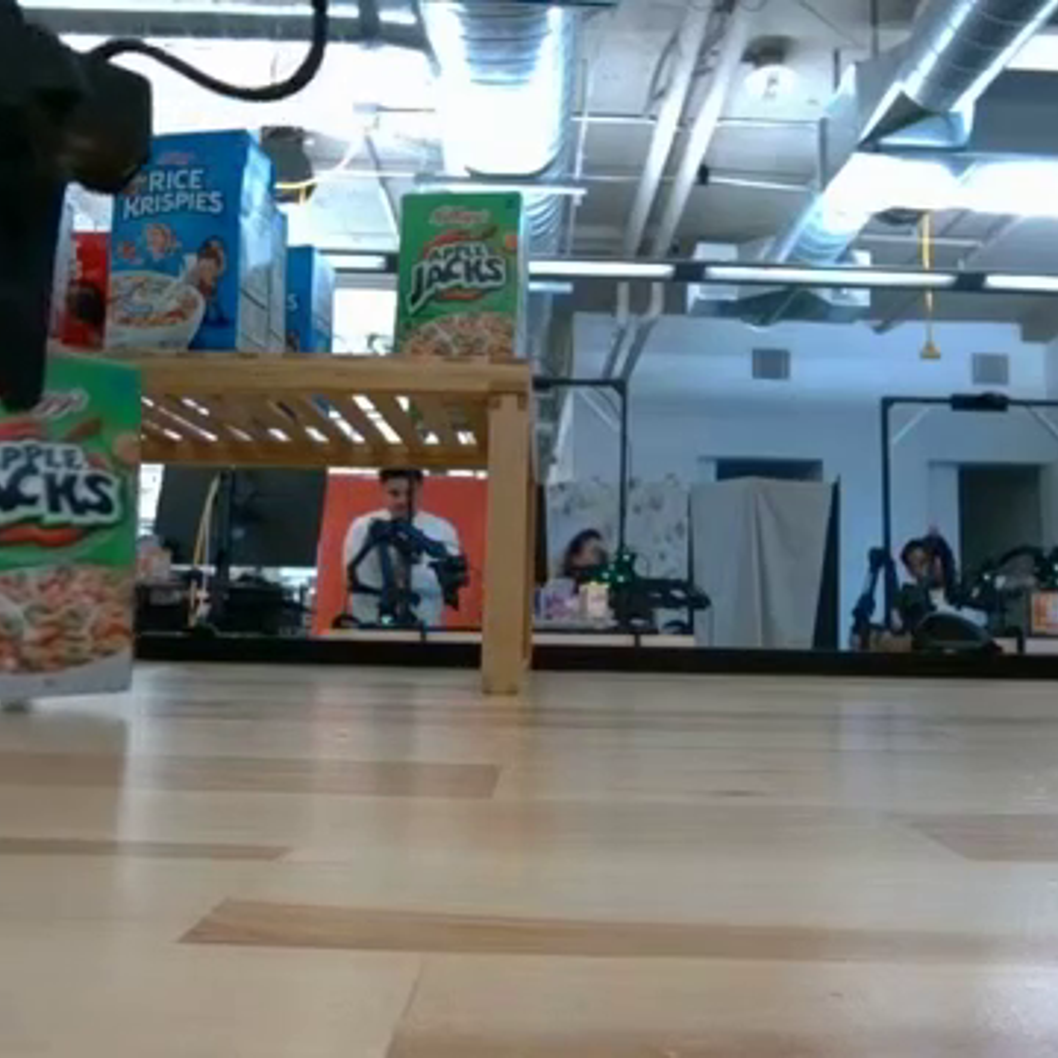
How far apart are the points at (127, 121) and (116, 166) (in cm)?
2.9
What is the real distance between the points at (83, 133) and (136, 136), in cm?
1.9
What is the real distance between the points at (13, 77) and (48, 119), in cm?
9.2
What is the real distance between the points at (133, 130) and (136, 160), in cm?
2.3
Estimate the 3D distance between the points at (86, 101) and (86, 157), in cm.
9.2
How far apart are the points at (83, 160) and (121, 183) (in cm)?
1.8
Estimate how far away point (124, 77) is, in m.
0.359
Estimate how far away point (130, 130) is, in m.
0.358
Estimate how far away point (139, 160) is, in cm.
37.8
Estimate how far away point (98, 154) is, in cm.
37.3
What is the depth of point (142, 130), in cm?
36.1
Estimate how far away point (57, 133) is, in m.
0.357
